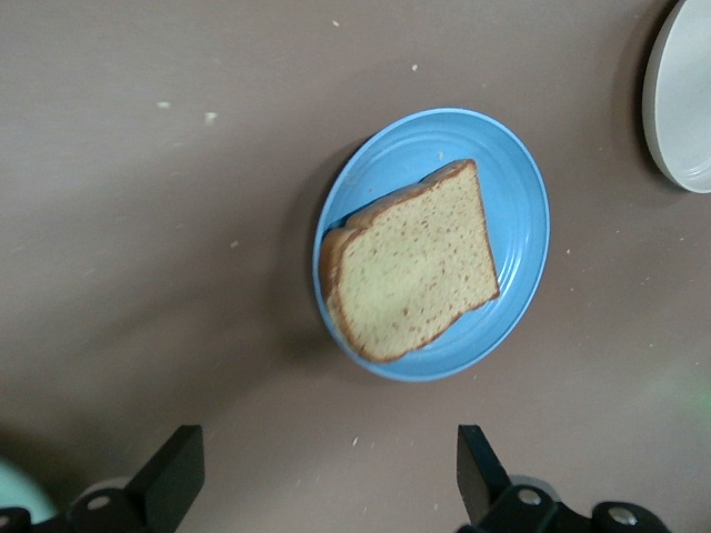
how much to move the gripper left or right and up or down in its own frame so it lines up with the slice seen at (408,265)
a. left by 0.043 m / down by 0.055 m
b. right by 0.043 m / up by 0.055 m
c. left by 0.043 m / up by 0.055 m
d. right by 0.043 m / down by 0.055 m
b

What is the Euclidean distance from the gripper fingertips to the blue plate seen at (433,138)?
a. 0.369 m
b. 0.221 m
b

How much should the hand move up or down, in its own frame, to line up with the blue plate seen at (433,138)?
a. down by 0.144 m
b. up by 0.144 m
b

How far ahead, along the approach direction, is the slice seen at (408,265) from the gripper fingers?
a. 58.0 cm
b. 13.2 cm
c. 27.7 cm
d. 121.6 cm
b

